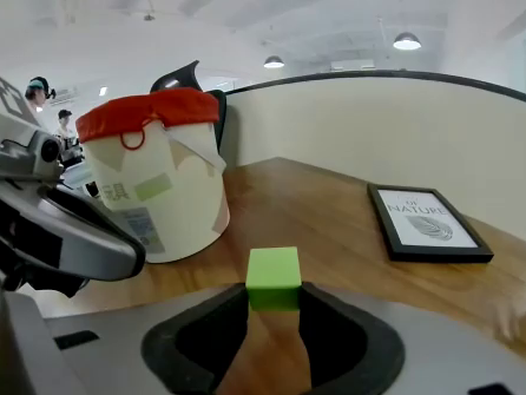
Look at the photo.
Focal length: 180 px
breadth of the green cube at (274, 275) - 3.3 centimetres
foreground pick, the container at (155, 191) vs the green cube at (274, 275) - the green cube
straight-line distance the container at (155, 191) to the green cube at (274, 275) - 15.1 centimetres
